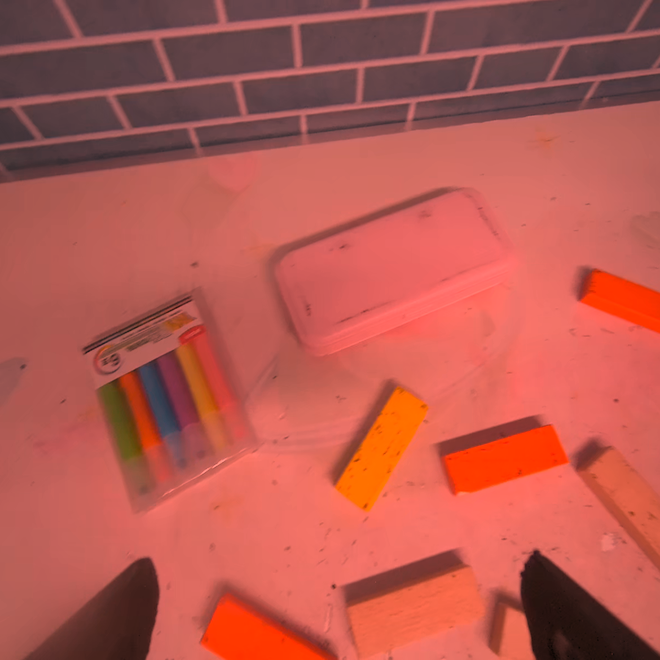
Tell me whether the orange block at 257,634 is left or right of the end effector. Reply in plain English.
The orange block at 257,634 lies to the gripper's left.
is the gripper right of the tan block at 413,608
Nope.
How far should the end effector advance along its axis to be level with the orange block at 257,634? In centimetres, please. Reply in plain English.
Counting only the direction the gripper points, the orange block at 257,634 is ahead of the jaw tips by 7.6 cm.
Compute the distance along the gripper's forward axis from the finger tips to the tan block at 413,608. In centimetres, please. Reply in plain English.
The along-axis distance from the fingertips to the tan block at 413,608 works out to 8.5 cm.
